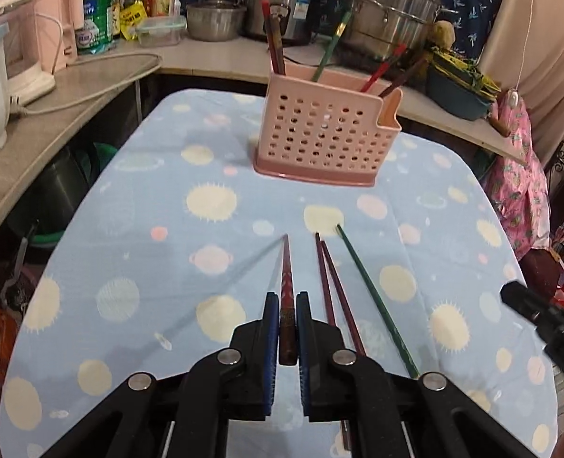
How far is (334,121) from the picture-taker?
0.34 metres

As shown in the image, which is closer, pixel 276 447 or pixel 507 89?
pixel 276 447

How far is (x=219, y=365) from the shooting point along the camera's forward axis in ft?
0.24

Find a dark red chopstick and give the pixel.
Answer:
(285, 277)

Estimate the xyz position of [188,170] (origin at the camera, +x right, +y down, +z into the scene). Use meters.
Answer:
(-0.125, -0.078, 0.372)

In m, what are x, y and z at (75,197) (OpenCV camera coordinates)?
(-0.461, -0.068, 0.532)

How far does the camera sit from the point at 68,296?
23.2 centimetres

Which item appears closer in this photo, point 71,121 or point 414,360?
point 414,360

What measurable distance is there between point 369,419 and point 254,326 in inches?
2.11

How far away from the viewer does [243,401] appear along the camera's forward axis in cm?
6.6

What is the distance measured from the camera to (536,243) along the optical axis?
2.647ft

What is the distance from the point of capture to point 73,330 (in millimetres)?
213

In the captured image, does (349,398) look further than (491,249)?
No

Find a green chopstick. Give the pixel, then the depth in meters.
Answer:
(375, 296), 0.303 meters

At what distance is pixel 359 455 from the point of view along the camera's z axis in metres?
0.05

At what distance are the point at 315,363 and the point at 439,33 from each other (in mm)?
1059

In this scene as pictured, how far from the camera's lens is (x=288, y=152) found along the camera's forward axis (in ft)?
1.24

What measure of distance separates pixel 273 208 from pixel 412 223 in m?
0.20

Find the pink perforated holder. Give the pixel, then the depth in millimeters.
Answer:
(325, 139), 361 millimeters

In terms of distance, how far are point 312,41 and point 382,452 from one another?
3.724 feet
